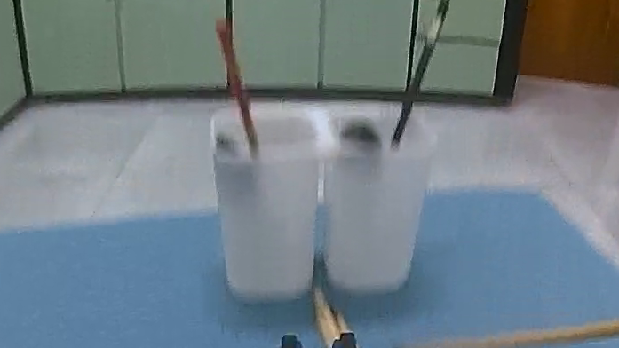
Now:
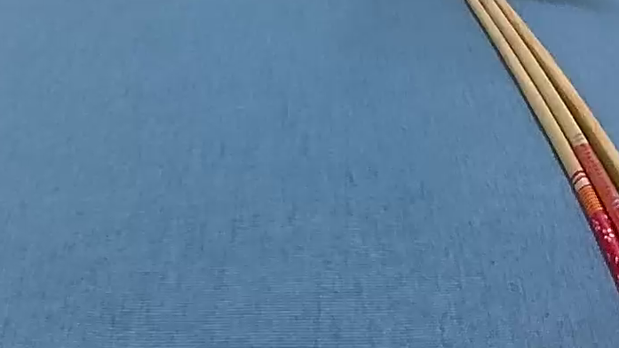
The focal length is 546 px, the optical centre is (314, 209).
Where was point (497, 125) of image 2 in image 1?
out of view
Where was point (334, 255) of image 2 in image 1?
out of view
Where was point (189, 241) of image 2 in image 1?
out of view
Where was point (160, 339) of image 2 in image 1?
out of view
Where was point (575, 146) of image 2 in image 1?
out of view
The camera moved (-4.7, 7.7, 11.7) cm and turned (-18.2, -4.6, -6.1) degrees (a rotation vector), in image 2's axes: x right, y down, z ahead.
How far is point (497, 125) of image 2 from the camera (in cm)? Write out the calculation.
Same point in image 1: out of view, so can't triangulate
Depth by eye: about 19.3 cm
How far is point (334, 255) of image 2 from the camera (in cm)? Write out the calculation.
Same point in image 1: out of view, so can't triangulate
Depth by eye: about 15.2 cm
